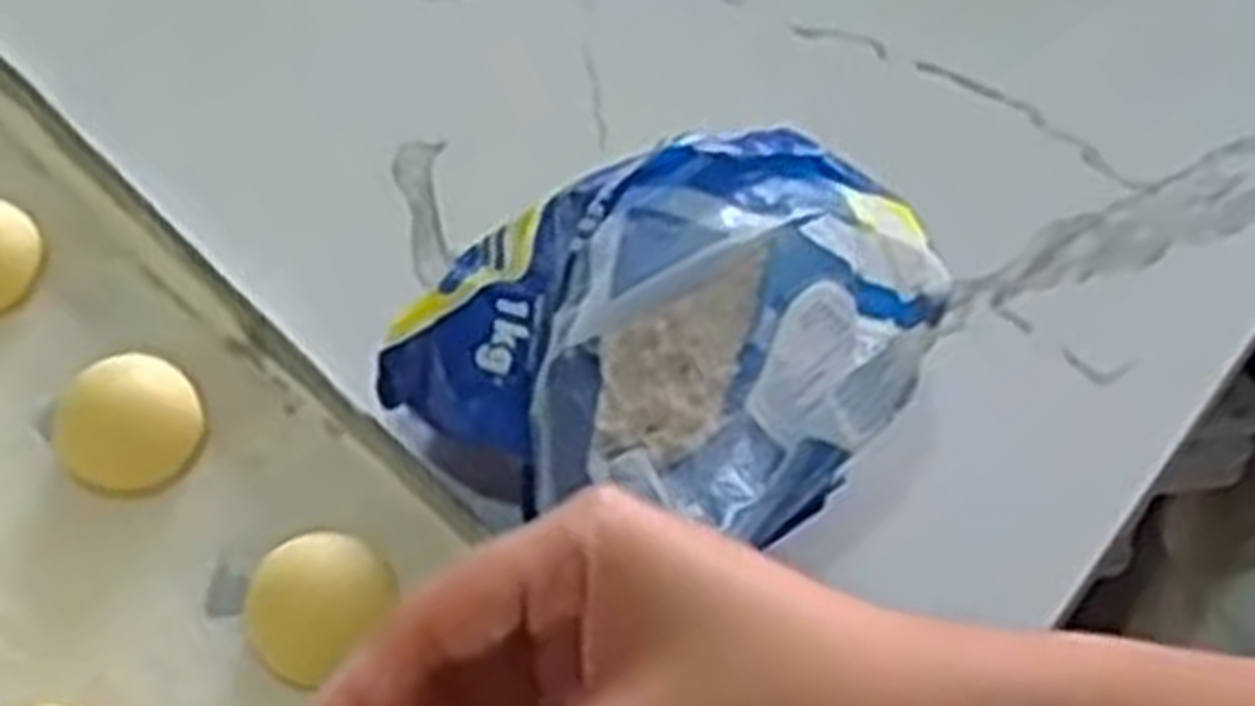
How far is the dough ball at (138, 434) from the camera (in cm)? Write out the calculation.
Edge pixels: (50, 427), (208, 426)
True size ≈ 5.2 cm
Apparent size = sqrt((208 - 50)^2 + (427 - 426)^2) = 158 px
Focal length ≈ 1670 px
Depth = focal length * true size / apparent size = 1670 * 5.2 / 158 = 55.0 cm
